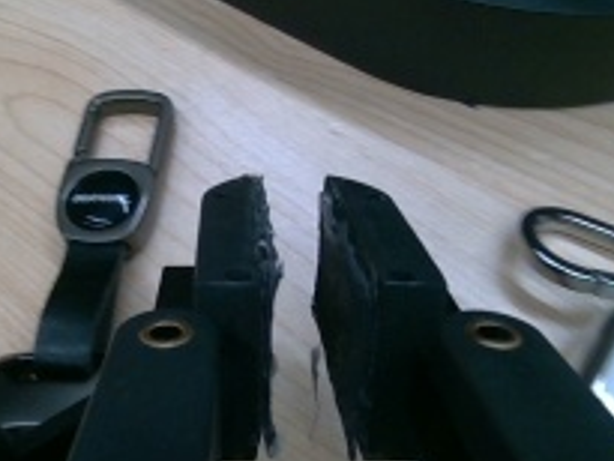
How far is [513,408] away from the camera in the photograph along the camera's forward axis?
2.49 inches

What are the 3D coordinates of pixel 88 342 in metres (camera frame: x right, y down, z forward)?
(-0.035, 0.018, 0.100)

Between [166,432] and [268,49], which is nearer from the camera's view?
[166,432]

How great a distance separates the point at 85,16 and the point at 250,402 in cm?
13.0

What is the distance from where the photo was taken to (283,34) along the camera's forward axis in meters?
0.166

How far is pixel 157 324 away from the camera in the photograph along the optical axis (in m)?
0.073

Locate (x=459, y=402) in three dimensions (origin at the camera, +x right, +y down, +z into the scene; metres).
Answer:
(0.015, 0.017, 0.068)

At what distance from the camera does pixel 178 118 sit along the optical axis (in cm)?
15.3

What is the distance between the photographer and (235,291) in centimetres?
7.6

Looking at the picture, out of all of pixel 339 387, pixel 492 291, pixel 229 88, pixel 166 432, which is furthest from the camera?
pixel 229 88

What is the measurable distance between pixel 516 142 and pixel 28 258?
0.366 feet

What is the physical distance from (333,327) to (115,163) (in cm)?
7.0

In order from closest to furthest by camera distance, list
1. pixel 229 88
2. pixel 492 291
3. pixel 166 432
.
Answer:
1. pixel 166 432
2. pixel 492 291
3. pixel 229 88

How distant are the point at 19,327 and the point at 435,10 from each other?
107mm

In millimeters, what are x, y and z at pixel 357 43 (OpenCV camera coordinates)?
(12, -44, 154)

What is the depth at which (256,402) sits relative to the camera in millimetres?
79

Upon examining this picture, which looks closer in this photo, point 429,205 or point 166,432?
point 166,432

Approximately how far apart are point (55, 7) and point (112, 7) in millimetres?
16

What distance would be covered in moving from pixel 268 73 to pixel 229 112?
0.049 ft

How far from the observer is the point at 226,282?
76mm

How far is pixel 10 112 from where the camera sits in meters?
0.153

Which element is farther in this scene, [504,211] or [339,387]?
[504,211]

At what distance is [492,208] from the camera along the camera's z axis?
0.144 m
